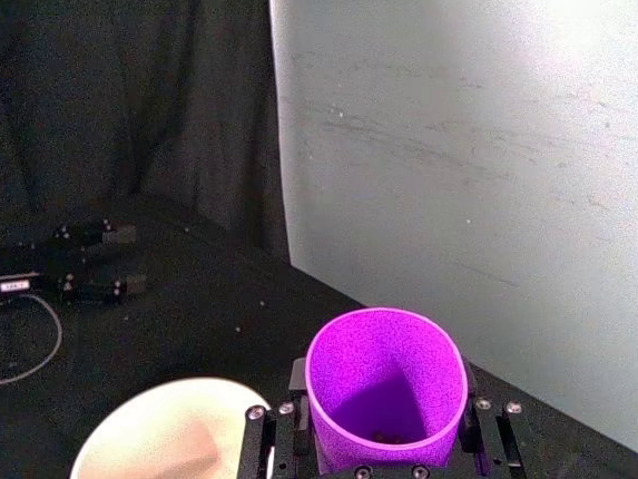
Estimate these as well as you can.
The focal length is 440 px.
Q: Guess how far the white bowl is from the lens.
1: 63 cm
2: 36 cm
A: 2
